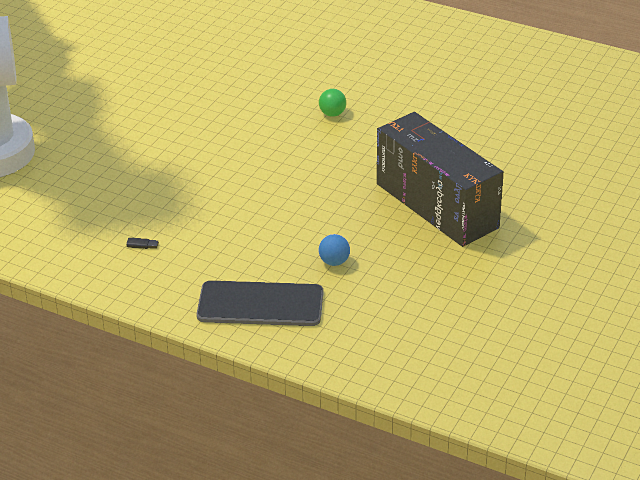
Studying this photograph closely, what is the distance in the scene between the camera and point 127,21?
97.51 inches

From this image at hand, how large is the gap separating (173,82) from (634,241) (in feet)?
2.40

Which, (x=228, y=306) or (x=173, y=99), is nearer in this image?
(x=228, y=306)

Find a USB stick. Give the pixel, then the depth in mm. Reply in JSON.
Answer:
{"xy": [142, 243], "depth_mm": 2025}

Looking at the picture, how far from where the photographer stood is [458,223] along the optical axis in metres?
2.01

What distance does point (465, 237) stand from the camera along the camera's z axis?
2.02 metres

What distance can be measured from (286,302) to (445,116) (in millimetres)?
469

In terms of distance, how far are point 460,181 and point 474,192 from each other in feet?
0.07

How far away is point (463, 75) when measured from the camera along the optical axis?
2342 millimetres

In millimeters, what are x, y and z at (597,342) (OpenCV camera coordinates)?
(329, 122, 1878)

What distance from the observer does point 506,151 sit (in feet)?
7.18

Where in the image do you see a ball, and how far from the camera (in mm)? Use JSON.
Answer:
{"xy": [332, 102], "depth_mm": 2233}

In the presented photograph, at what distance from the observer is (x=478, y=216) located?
2.01 meters

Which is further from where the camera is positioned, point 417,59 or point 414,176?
point 417,59

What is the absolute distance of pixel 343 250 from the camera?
1.97 metres

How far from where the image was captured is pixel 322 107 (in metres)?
2.24

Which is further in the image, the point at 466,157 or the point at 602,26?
the point at 602,26

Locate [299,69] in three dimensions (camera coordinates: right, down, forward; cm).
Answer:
(-3.1, -25.4, 236.1)

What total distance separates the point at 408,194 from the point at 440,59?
37.4cm
